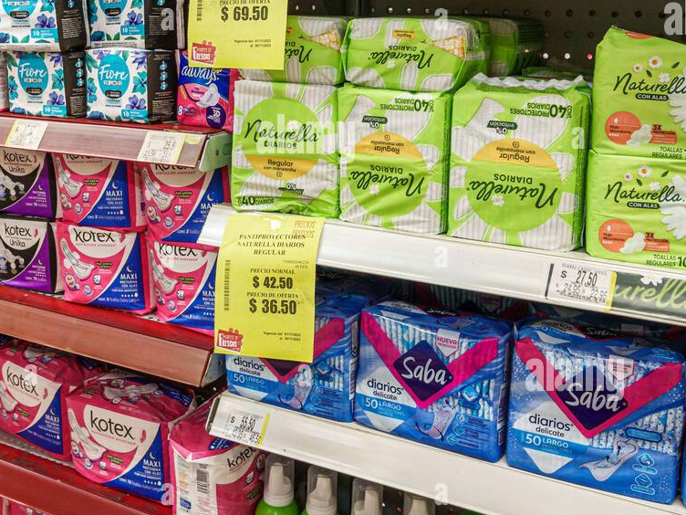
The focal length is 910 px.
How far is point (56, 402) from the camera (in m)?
1.143
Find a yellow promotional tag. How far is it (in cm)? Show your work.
Pixel: (266, 286)
Edges: (262, 357), (273, 215)
Span in pixels = sqrt((273 - 262)^2 + (357 - 215)^2) = 142 px
Actual span: about 13.9 cm
Distance = focal length * actual span / span in pixels = 910 * 13.9 / 142 = 89.1 cm
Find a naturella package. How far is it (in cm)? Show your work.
Pixel: (519, 161)
Edges: (515, 244), (523, 79)
Span in pixels = sqrt((523 - 515)^2 + (244 - 79)^2) = 165 px
Actual span: about 14.7 cm
Distance = focal length * actual span / span in pixels = 910 * 14.7 / 165 = 81.1 cm
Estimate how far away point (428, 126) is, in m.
0.838
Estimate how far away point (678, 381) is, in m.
0.789
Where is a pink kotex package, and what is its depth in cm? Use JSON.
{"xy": [213, 477], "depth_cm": 98.8}
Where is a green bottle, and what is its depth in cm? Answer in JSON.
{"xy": [277, 500], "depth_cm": 100.5}
